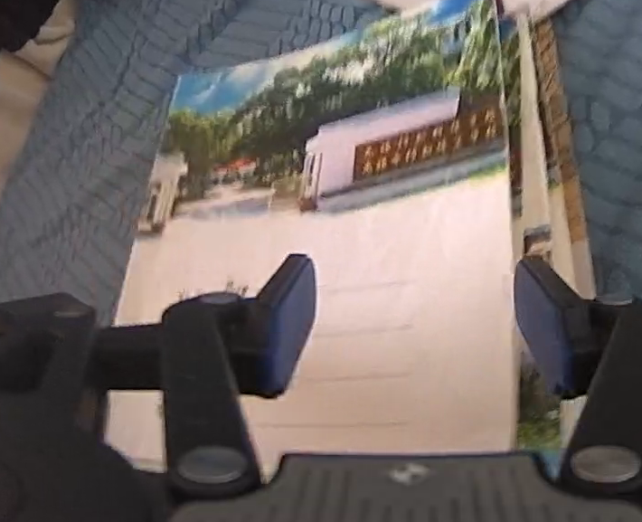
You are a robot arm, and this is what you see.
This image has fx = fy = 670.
Q1. How far is the point at (324, 33) from me, looking through this camera? Reply in plain English.
A1. 0.379 metres or so.

Q2. When you look at this picture and think about how far things are from the camera, which would you say is nearer, the point at (372, 76) or the point at (612, 366)? Reply in plain English.
A2. The point at (612, 366), I think.

Q3. Please estimate how far the point at (638, 281) lies from the point at (155, 255). Reply in plain English.
A3. Somewhere around 0.198 metres.

Q4. Check the photo: how much farther is the point at (127, 80) than the point at (289, 228)? Reply in plain English.
A4. Close to 0.217 metres.

Q5. What distance is the point at (638, 281) from the camera at? Reply in plain English.
A5. I'd estimate 0.219 metres.

Q6. camera to the point at (155, 255) distance pls
Reply in plain English.
A6. That's 0.293 metres.

